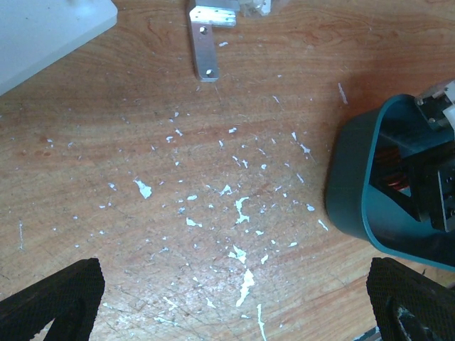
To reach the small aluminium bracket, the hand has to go left.
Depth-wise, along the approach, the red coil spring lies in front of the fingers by 26.1 cm.
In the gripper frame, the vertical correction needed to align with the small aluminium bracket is 9.5 cm up.
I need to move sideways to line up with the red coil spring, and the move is 19.7 cm right.
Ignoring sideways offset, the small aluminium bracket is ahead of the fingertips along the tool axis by 21.5 cm.
